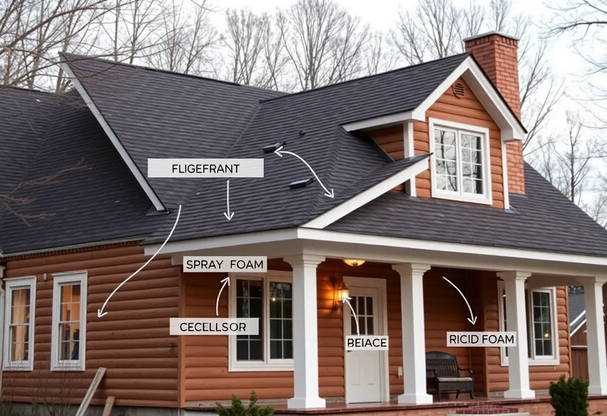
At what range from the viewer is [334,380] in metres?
17.1

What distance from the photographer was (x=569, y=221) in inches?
767

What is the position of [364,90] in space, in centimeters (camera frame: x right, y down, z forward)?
(112, -217, 1853)

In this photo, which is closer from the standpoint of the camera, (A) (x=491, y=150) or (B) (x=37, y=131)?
(A) (x=491, y=150)

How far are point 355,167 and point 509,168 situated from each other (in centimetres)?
517

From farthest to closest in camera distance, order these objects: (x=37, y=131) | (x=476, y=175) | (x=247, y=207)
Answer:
(x=37, y=131), (x=476, y=175), (x=247, y=207)

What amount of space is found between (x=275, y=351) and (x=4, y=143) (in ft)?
28.2

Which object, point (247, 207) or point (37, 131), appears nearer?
point (247, 207)

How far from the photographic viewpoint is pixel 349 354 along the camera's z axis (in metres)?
17.4

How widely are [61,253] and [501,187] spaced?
8.14 metres

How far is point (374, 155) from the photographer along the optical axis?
16.9 m

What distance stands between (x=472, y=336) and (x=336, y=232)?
5972 millimetres

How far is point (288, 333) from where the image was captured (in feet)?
55.3

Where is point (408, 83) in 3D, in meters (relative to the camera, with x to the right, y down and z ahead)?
(1.87, -2.22, 17.81)

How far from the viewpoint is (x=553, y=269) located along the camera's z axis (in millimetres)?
18328

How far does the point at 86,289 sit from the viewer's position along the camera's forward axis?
57.7ft

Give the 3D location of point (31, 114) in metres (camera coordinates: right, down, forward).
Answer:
(-6.11, -2.10, 22.45)

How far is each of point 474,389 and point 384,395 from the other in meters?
2.60

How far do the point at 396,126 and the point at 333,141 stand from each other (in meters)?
1.12

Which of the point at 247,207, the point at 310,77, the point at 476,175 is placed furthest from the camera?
the point at 310,77

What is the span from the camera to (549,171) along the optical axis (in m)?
44.1

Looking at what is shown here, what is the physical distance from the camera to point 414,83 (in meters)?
17.7

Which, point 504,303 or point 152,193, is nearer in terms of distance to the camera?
point 152,193
